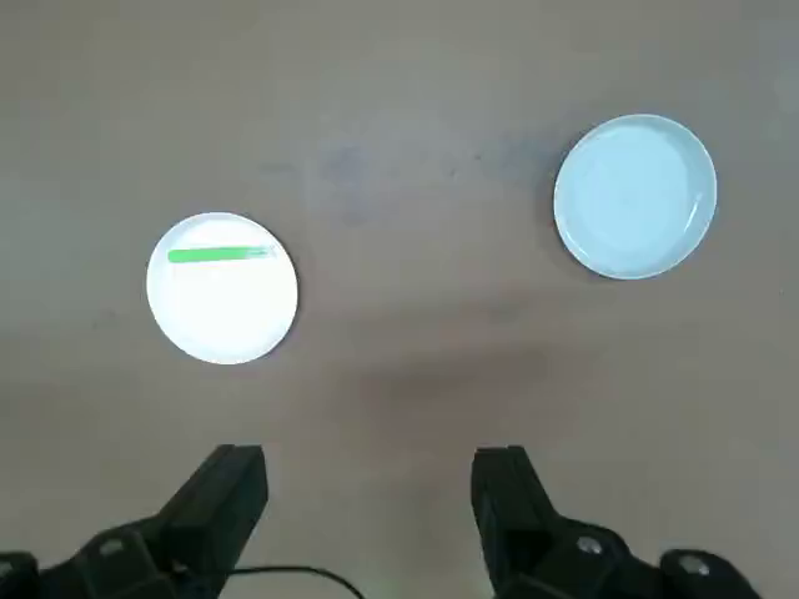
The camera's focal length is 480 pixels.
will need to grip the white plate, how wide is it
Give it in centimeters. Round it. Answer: Approx. 19 centimeters.
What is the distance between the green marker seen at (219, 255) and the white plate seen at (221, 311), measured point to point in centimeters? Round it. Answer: Approx. 7 centimeters.
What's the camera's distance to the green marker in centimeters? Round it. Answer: Approx. 58 centimeters.
